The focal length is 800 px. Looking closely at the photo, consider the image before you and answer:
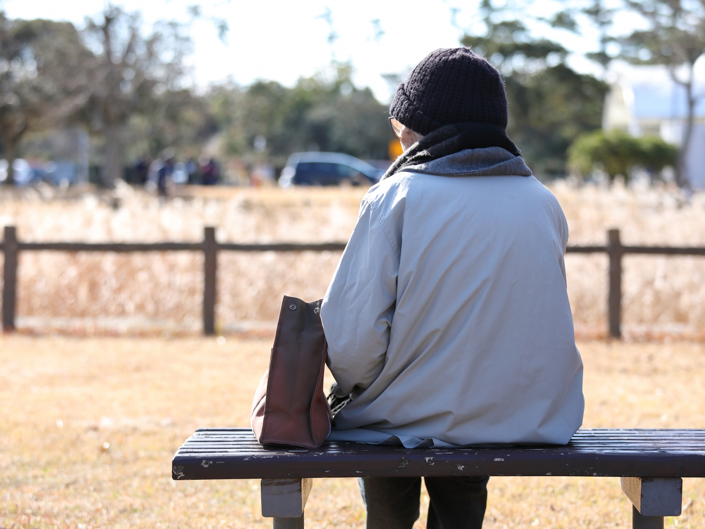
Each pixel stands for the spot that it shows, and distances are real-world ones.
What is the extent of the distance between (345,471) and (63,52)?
85.2ft

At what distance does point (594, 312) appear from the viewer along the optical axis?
7.44 meters

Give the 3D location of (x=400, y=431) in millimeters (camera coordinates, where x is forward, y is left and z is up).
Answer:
(2058, -124, -430)

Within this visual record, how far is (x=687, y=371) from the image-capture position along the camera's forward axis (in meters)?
5.69

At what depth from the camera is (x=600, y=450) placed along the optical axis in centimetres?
206

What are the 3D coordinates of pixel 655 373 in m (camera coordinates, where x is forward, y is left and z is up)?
(5.64, -2.14, -0.77)

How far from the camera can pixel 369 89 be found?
5988 cm

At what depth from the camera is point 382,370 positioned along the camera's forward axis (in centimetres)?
201

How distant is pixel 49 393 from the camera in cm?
488

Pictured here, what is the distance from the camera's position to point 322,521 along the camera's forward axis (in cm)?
301

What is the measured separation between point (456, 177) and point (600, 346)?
16.4ft

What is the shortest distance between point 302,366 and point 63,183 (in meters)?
11.2

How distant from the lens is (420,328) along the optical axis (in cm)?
197

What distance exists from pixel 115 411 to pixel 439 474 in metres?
3.00

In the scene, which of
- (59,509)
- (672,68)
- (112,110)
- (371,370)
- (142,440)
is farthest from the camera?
(672,68)

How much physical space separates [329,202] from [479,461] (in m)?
7.97

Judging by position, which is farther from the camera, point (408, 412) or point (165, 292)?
point (165, 292)

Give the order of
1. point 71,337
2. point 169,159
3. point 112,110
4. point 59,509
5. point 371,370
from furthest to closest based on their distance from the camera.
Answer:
point 112,110
point 169,159
point 71,337
point 59,509
point 371,370

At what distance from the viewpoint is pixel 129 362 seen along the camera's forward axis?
230 inches

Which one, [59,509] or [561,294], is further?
[59,509]

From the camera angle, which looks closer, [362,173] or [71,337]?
[71,337]

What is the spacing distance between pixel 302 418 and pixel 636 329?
18.6 ft

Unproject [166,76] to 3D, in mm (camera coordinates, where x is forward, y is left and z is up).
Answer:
(22801, 5352, 5400)
